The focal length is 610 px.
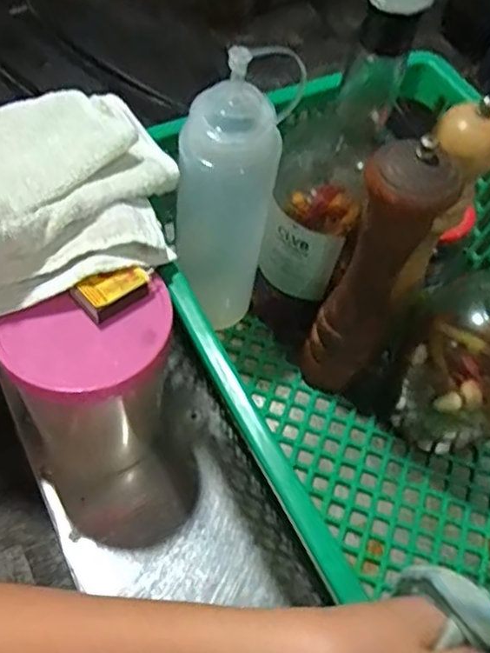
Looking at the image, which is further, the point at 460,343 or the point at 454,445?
the point at 454,445

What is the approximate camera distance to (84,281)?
1.483ft

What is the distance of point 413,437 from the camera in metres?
0.616

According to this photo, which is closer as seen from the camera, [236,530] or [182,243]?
[236,530]

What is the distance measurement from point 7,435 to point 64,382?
4.299 feet

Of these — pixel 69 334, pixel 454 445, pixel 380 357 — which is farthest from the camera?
pixel 380 357

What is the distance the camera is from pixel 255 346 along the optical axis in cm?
67.0

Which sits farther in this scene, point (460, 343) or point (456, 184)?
point (460, 343)

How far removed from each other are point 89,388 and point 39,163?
19.3cm

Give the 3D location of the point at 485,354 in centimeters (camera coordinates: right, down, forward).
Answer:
(20.3, 2.9, 56.5)

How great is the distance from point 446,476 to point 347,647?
360 mm

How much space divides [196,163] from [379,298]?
0.188 m

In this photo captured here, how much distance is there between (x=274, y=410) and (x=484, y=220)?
0.897 feet

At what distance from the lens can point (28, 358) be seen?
16.57 inches

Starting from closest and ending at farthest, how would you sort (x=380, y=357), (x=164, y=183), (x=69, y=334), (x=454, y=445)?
(x=69, y=334) < (x=164, y=183) < (x=454, y=445) < (x=380, y=357)

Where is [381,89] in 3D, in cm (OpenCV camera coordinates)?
(9.8, -17.2, 51.7)

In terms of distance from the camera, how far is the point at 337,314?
1.891 feet

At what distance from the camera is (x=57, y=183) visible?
1.564ft

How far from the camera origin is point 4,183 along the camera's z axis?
0.476m

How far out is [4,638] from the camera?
27.2cm

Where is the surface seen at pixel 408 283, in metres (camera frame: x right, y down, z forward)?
(0.143, -0.033, 0.591)

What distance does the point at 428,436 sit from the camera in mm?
613

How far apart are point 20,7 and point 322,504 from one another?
1.186 meters
